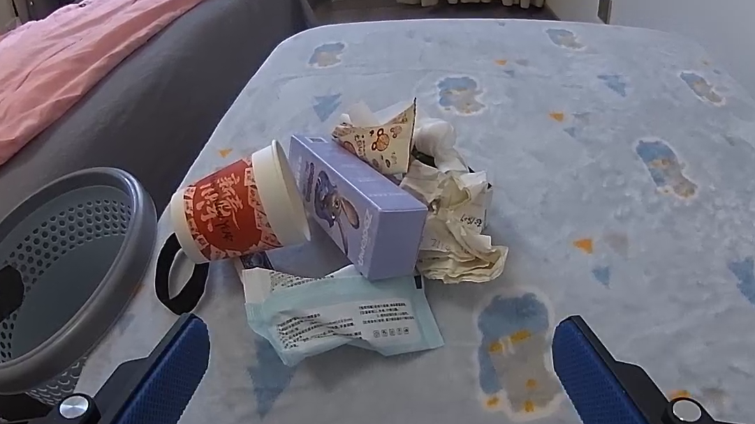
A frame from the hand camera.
Query: How wide is the red paper cup, for grasping purposes?
(A) 6 millimeters (B) 27 millimeters (C) 13 millimeters (D) 57 millimeters
Result: D
